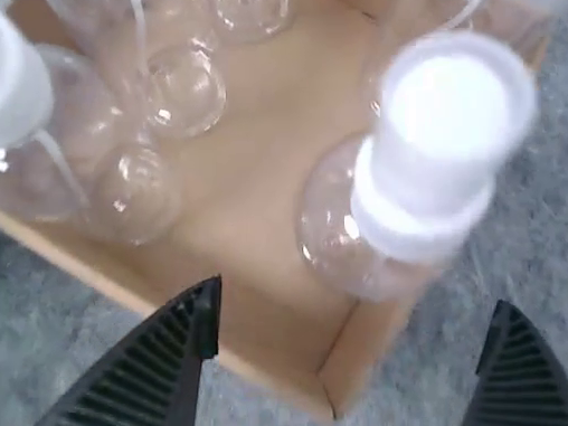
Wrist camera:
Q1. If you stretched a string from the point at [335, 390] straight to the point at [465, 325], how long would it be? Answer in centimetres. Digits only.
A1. 6.9

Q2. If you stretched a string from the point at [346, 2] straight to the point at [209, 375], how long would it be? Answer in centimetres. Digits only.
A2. 17.6

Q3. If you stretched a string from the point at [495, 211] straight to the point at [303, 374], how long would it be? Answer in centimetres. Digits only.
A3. 10.5

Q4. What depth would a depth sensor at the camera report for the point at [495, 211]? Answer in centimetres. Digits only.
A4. 21.4

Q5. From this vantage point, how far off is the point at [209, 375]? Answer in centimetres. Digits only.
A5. 19.8

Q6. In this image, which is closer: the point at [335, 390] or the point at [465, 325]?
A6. point at [335, 390]

